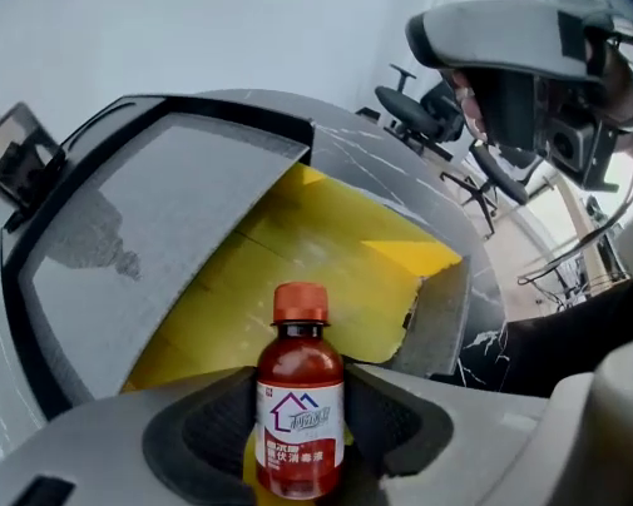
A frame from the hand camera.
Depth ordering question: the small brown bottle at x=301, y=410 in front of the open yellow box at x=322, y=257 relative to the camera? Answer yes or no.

yes

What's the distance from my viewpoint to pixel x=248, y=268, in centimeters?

12.8 centimeters

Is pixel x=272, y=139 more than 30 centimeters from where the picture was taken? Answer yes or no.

no

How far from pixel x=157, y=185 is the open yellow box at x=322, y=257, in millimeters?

119 millimeters

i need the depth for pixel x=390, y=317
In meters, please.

0.132 meters

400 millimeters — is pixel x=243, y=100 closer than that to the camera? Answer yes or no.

yes

